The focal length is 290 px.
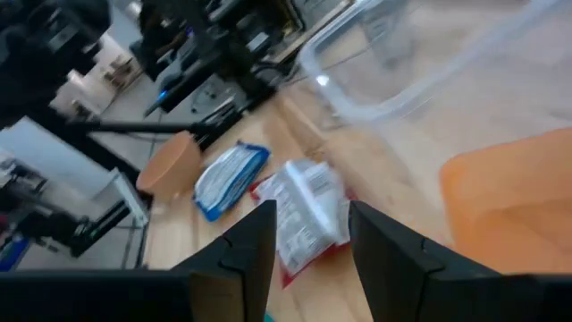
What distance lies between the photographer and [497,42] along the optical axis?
14.30 inches

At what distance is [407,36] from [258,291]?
532 mm

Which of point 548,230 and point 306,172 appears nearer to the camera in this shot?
point 548,230

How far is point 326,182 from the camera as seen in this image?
1.030 feet

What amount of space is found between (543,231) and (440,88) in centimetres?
14.7

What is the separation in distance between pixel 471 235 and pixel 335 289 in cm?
13.0

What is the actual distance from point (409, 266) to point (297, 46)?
725mm

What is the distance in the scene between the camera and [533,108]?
0.918ft

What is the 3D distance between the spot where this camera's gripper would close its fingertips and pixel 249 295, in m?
0.05

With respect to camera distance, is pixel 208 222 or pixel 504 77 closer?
pixel 504 77

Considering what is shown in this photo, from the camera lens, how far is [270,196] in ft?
1.13

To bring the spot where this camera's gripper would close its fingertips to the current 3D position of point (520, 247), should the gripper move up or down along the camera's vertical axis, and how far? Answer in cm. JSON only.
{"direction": "down", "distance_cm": 4.5}

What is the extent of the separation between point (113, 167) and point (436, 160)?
662 millimetres

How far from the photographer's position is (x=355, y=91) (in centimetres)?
48.1

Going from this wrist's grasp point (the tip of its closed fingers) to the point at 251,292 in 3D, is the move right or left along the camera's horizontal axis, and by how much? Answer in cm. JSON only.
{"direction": "left", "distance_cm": 1.8}

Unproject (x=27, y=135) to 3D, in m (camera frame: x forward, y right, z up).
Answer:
(3.544, -3.184, 0.331)

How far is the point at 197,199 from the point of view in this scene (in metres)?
0.50

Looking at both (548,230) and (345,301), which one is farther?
(345,301)

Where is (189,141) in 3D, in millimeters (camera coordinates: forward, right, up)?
(588, -196, 42)

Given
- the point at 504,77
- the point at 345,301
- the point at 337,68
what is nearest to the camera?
the point at 345,301

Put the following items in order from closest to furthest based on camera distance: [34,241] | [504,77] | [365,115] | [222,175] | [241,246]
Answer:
[241,246]
[365,115]
[504,77]
[222,175]
[34,241]

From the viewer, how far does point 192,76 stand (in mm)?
1089

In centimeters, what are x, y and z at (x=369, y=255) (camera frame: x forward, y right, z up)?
(8.6, 2.5, -2.7)

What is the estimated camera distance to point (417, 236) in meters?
0.07

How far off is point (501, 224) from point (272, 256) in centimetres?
22.9

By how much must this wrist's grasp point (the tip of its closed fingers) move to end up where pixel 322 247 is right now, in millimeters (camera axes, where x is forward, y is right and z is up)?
(174, 25, -64)

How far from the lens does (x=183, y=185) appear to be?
0.59 meters
